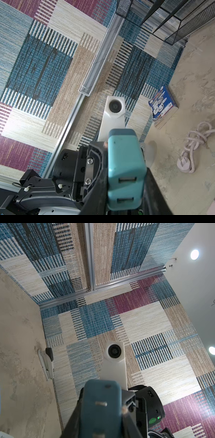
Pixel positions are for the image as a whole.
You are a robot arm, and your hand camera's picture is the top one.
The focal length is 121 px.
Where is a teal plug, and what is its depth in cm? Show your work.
Pixel: (126, 168)
Opposite edges: (107, 169), (146, 170)
Size in the image = sqrt((146 - 107)**2 + (170 - 169)**2) = 39 px
Actual size ~ 2.6 cm
Depth = focal length * actual size / size in the image = 121 * 2.6 / 39 = 8.1 cm
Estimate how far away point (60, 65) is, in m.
0.606
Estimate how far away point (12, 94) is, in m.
0.577
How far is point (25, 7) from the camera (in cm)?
55.4
